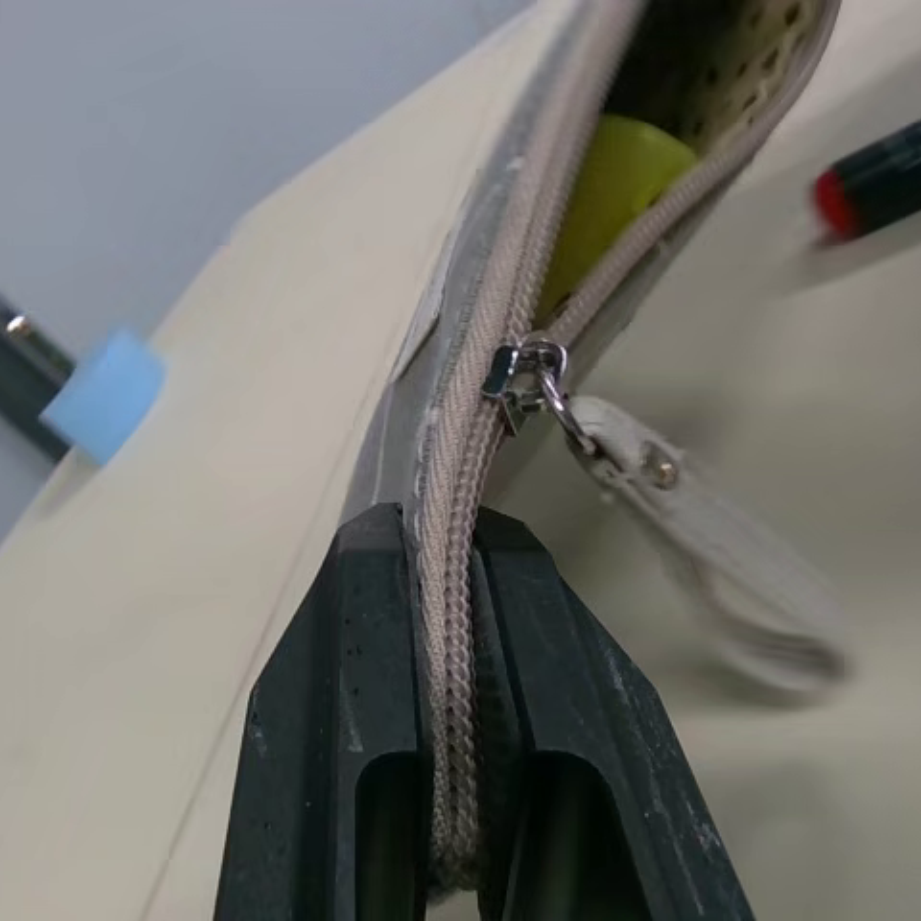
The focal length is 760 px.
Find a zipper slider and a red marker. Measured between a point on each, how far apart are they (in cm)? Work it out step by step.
Zipper slider: pixel (520, 371), depth ≈ 8.3 cm
Red marker: pixel (891, 169), depth ≈ 18.9 cm
Difference in the image plane ≈ 13.4 cm
Depth difference = 18.9 - 8.3 = 10.6 cm
Distance = √(difference in the image plane² + depth difference²) = √(13.4² + 10.6²) = 17.1 cm
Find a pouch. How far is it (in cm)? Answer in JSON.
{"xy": [459, 440], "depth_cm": 8.0}
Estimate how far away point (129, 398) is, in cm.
58.3
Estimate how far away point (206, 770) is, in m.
0.243
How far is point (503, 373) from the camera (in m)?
0.082
